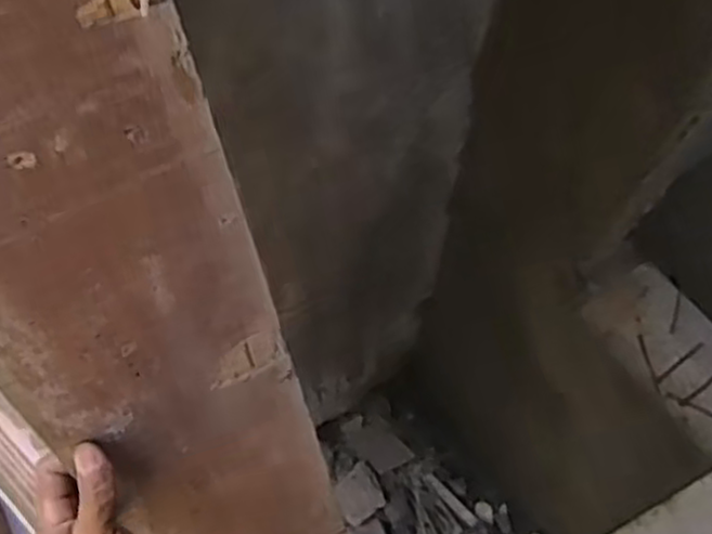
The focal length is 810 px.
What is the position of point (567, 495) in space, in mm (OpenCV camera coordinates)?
(352, 388, 1425)

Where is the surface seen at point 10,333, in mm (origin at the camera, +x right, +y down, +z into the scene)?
(-193, 37, 435)

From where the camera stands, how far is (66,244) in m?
0.413

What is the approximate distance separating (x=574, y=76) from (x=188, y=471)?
0.545m

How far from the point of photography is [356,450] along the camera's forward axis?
5.310ft

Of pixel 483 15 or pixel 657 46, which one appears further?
pixel 483 15

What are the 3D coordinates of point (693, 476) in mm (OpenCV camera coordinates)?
(411, 258, 1054)

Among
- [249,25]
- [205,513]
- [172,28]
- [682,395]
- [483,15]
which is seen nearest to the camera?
[172,28]

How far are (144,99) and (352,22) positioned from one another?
1.065 ft

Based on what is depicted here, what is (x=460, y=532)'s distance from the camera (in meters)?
1.578

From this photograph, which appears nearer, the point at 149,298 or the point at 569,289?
the point at 149,298

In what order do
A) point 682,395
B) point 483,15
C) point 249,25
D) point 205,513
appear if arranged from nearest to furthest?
point 249,25, point 205,513, point 483,15, point 682,395

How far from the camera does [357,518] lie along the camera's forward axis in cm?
153.1

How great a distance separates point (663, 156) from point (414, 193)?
285mm

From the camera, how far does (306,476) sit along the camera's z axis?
0.732 metres

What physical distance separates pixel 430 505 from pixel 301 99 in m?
1.073

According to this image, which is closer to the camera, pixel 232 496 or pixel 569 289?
pixel 232 496

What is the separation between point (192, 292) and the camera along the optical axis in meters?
0.491

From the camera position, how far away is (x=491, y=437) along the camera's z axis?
162.3 centimetres

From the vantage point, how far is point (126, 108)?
1.245 ft

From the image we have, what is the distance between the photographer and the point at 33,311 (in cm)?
43.0

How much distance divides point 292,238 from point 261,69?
0.308 m

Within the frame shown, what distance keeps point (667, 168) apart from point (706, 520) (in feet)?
1.478
